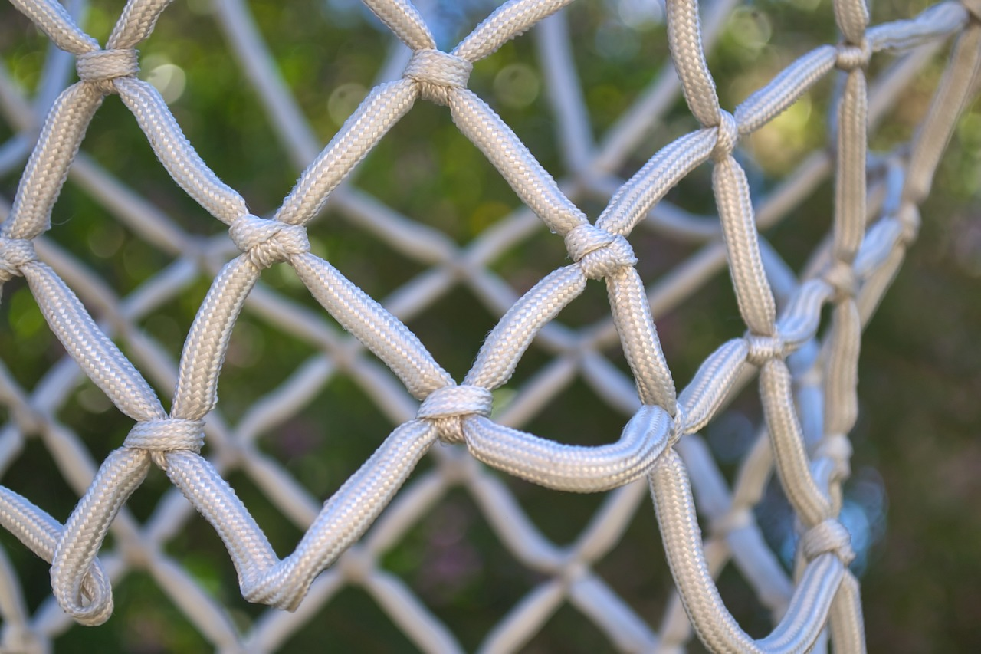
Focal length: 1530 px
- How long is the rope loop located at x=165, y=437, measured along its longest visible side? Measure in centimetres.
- 2.0 centimeters
